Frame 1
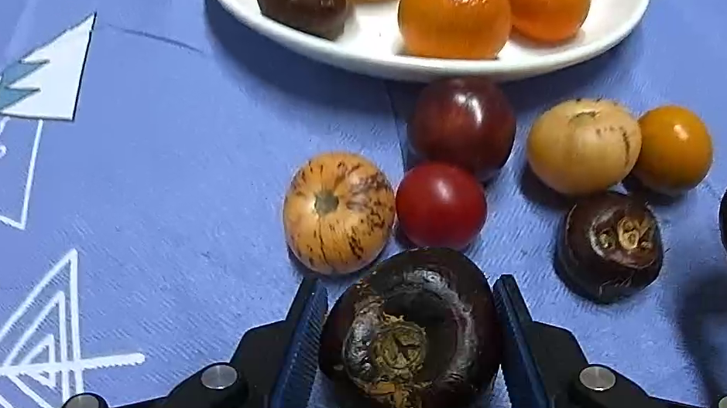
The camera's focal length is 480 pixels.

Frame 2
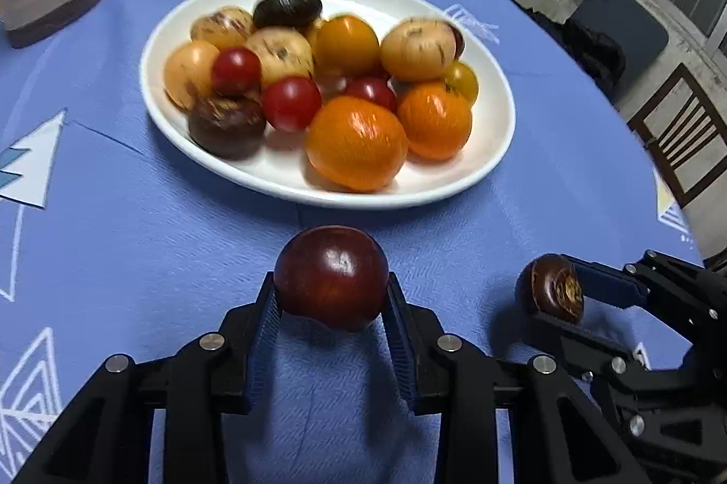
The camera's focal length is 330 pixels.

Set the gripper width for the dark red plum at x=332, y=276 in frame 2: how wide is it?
approximately 3.9cm
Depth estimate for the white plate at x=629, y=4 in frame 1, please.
approximately 22.1cm
